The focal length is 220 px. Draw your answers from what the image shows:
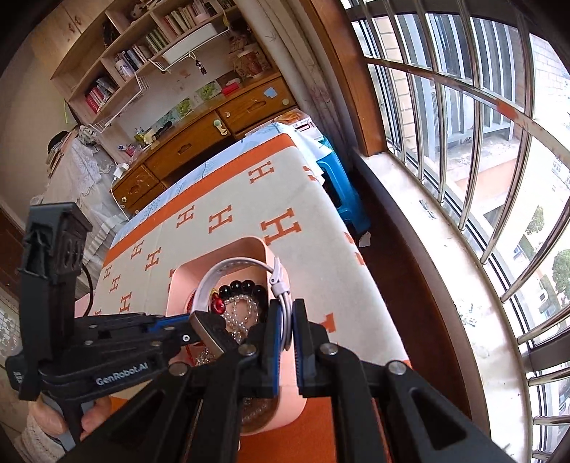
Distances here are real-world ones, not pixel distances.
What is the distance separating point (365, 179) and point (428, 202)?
449 mm

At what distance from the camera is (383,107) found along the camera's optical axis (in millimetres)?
669

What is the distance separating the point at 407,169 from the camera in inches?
27.34

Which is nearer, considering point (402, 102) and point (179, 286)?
point (179, 286)

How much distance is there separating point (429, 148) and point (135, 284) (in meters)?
0.992

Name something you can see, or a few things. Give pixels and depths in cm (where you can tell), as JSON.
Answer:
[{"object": "wooden desk", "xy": [212, 131], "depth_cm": 95.9}, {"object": "pink-strapped watch", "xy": [230, 268]}]

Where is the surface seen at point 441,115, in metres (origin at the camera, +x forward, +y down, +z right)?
(0.362, -0.272, 0.353)

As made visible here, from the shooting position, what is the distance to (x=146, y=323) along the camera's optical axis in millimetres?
150

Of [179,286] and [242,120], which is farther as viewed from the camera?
[242,120]

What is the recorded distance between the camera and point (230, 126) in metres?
0.955

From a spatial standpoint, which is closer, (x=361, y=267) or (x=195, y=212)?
(x=361, y=267)

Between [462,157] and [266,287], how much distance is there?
1.335 meters

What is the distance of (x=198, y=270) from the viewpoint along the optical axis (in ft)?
0.800

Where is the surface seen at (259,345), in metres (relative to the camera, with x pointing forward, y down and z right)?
(0.078, 0.044, -0.010)

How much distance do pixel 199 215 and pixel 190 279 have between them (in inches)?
6.78

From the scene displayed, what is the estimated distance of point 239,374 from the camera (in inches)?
2.39

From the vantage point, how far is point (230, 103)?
87.4 cm

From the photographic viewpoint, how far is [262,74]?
36.41 inches
